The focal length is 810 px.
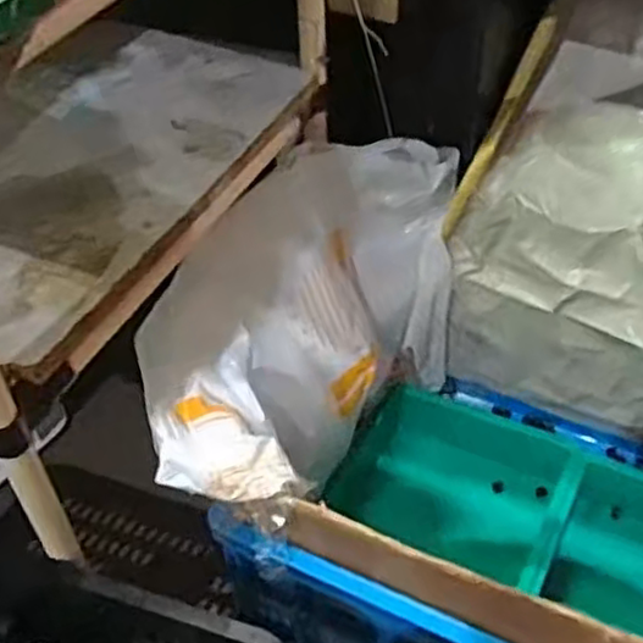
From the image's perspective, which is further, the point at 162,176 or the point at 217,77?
the point at 217,77

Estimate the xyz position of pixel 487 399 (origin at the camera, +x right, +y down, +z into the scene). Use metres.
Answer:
(0.238, 0.113, 1.166)

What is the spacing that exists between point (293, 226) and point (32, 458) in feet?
1.30

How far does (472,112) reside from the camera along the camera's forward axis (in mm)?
966

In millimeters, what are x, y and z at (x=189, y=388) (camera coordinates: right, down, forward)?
(-124, 64, 760)

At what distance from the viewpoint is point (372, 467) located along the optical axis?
3.550 feet

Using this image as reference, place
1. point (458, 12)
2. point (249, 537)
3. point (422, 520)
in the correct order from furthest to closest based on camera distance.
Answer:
point (422, 520)
point (458, 12)
point (249, 537)

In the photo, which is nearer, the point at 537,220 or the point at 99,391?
the point at 537,220

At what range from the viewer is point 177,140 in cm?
78.0

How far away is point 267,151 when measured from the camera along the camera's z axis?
0.81 m

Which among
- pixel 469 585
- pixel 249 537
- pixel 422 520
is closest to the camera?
pixel 469 585

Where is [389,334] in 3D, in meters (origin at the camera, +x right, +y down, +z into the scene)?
(0.091, 0.019, 1.085)

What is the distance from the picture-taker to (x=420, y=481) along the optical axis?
3.537 ft

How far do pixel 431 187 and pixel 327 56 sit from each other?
19.4 cm

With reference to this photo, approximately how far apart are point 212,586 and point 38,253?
506mm

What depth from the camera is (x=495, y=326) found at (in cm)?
106.5

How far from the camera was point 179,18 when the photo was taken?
91.7cm

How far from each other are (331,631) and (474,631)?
0.19m

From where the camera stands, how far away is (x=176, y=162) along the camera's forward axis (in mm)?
755

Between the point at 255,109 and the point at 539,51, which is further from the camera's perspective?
the point at 539,51

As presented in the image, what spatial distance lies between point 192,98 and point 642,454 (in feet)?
2.38

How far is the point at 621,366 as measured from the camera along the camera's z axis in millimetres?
1002

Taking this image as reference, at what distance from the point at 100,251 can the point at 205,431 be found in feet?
0.62
